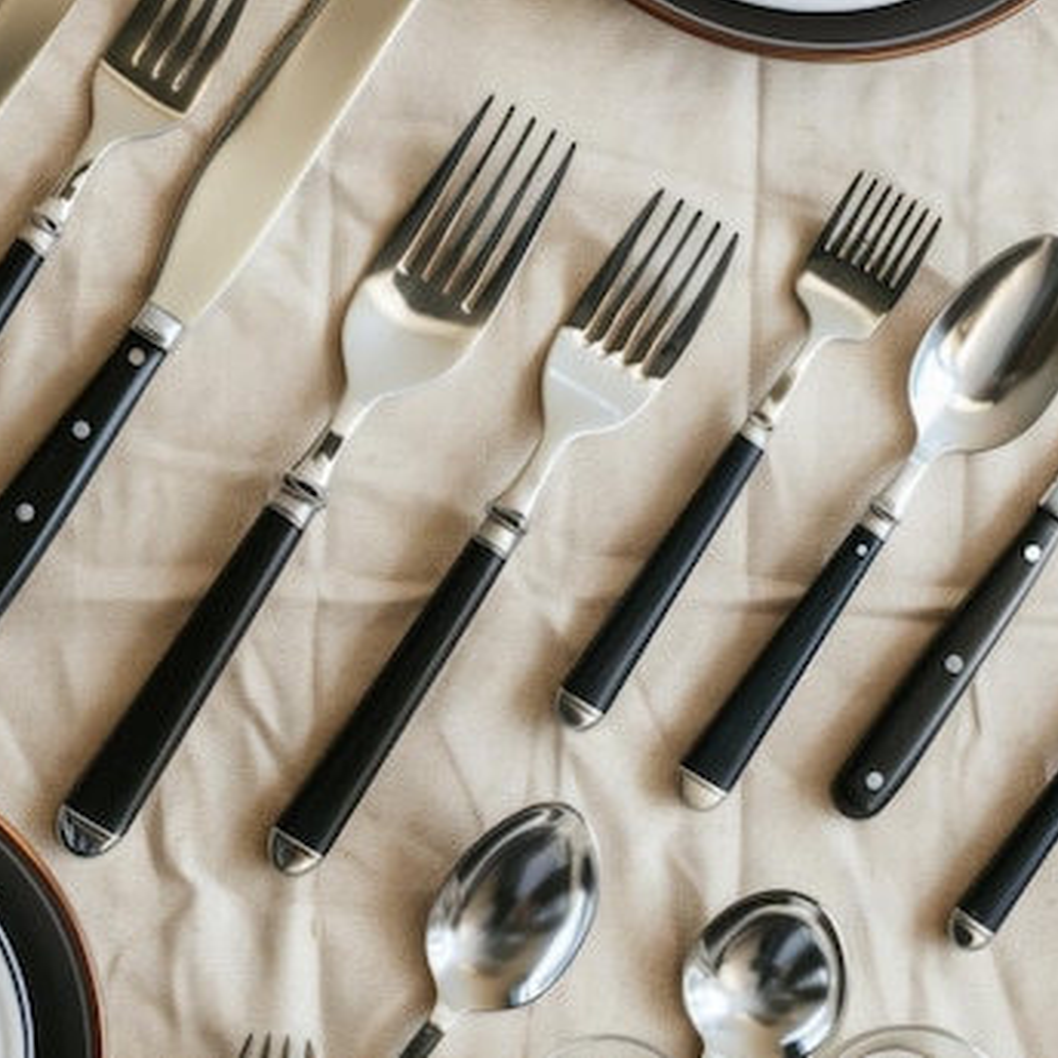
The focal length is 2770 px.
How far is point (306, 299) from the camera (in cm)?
68.3
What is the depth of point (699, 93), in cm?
70.5
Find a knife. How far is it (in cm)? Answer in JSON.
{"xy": [213, 241], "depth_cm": 67.6}
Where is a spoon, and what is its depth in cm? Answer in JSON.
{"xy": [951, 416], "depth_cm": 69.4}
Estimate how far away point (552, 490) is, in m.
0.684
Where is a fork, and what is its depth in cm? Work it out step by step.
Position in the image: (379, 361)
Endpoints: (72, 847), (533, 121)
Size in pixels = √((533 - 72)² + (847 - 121)²) = 860 px
Physical size ≈ 21.1 cm
Depth = focal length · physical size / size in pixels = 2770 · 21.1 / 860 = 68.0 cm
